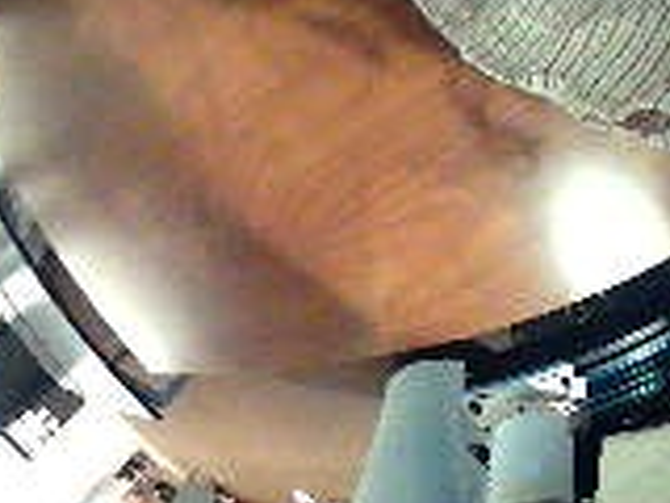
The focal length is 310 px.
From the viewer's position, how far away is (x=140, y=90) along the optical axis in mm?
194

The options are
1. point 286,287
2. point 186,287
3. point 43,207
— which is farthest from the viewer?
point 43,207

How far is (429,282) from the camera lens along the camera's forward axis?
21.5cm

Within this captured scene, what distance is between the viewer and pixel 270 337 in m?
0.302

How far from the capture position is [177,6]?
15.2cm

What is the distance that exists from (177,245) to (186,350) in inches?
7.08

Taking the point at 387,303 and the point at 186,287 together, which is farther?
the point at 186,287

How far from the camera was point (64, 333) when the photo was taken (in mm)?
652

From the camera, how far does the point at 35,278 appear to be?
55.2 cm

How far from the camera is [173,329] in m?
0.363

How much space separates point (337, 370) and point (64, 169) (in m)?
1.440

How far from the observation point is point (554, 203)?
162mm

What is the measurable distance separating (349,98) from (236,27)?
0.084 metres

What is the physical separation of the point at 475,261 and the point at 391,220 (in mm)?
61

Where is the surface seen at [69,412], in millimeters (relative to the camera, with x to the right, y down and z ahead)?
(-4257, 2920, 3809)

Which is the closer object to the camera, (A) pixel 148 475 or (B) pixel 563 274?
(B) pixel 563 274

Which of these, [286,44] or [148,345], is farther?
[148,345]

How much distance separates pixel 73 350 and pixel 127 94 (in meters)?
0.879

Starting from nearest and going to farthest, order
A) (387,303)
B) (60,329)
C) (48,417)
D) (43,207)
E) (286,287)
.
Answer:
1. (387,303)
2. (286,287)
3. (43,207)
4. (60,329)
5. (48,417)

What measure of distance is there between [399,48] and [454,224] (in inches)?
4.15

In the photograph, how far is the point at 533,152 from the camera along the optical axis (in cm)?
15.2

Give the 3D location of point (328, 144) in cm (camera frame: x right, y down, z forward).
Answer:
(-0.3, -6.4, 18.2)

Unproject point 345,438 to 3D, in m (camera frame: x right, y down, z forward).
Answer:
(0.097, 1.187, 1.877)
